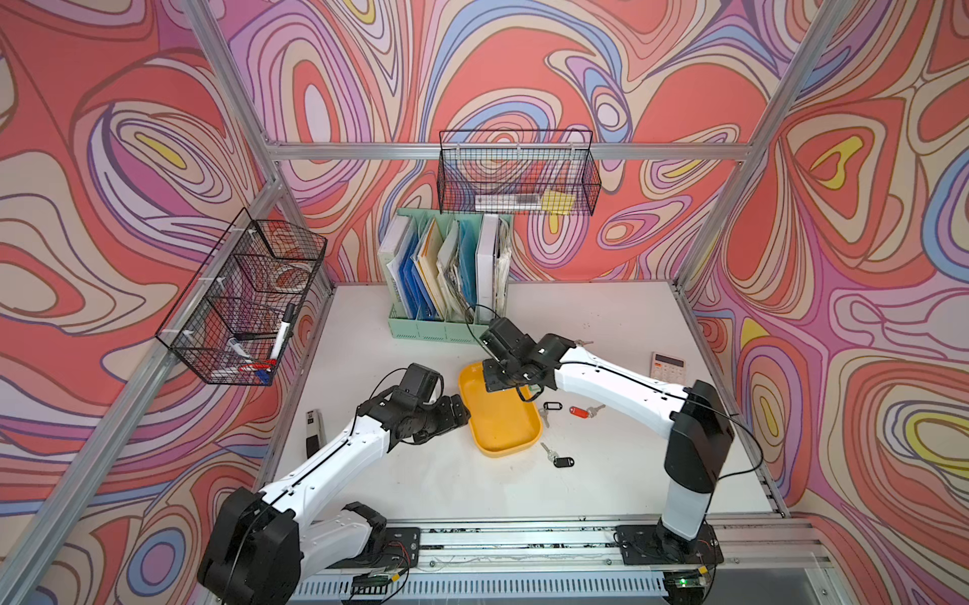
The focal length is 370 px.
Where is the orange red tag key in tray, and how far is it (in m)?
(583, 414), 0.929 m
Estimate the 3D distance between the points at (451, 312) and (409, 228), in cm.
25.9
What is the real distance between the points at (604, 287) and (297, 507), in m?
1.09
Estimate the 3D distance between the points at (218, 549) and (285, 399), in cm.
66.1
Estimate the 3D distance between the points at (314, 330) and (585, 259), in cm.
89.8
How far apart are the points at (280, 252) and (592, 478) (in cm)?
98.2
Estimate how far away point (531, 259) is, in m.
1.20
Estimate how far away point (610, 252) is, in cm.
117.2
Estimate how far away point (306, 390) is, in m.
0.99
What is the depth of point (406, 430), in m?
0.61
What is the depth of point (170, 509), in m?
0.64
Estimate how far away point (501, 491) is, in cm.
83.4
